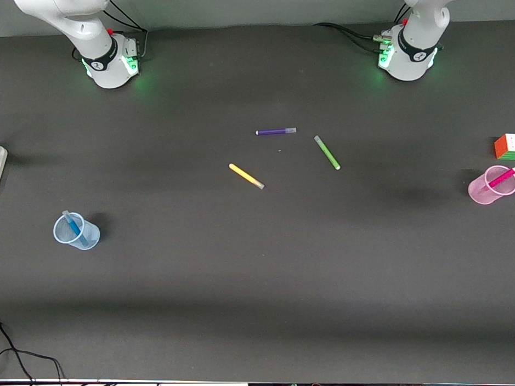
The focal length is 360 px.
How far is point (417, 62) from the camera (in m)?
1.149
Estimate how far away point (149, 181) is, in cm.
113.7
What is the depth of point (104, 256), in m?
1.052
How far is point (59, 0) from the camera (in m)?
0.930
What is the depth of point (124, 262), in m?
1.047
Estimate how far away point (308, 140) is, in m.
1.164
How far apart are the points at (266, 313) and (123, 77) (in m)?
0.919
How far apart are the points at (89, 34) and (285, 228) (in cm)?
81.8
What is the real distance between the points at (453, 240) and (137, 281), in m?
0.916
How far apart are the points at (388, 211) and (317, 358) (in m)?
0.462
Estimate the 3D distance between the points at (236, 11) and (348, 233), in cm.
87.4
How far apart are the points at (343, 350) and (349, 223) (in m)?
0.348
